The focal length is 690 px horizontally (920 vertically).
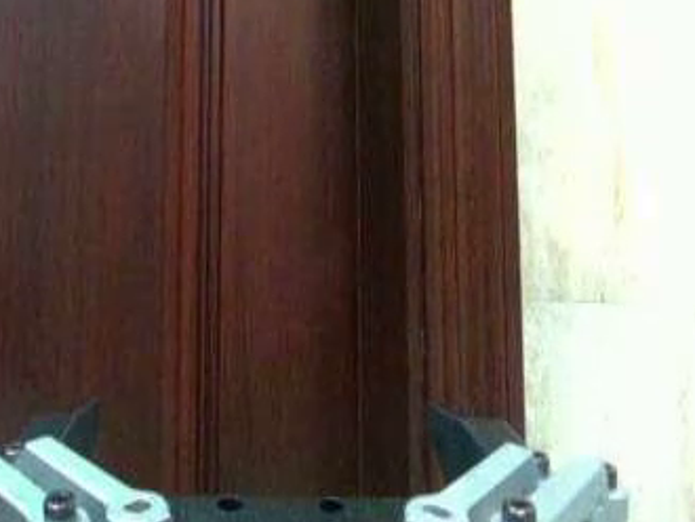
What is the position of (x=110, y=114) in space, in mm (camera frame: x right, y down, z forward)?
(-189, -88, 522)

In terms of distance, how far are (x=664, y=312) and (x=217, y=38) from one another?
0.375 metres

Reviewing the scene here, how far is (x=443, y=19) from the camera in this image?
0.490m

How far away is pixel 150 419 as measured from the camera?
1.727 feet

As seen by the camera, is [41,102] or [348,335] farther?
[348,335]

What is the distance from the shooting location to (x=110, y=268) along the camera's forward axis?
0.519 metres

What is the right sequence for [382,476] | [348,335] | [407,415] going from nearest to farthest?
1. [407,415]
2. [382,476]
3. [348,335]

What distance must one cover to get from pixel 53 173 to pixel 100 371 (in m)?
0.122

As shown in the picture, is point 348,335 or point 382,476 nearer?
point 382,476

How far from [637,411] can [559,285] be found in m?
0.090

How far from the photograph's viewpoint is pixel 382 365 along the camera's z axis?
527mm

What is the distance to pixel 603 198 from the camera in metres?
0.540

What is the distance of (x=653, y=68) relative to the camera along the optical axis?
1.837 ft

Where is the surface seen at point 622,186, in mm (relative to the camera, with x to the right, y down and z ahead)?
(201, -43, 546)

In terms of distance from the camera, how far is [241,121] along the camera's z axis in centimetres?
55.5

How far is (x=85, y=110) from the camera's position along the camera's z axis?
515 millimetres

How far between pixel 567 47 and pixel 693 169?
12.3 centimetres

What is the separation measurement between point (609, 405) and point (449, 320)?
0.135 metres

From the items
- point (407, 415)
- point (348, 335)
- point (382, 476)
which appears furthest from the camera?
point (348, 335)

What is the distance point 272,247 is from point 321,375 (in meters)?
0.088

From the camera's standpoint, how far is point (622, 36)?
552 millimetres

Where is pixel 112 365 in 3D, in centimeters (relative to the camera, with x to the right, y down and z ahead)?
(-18.3, 6.1, 51.8)
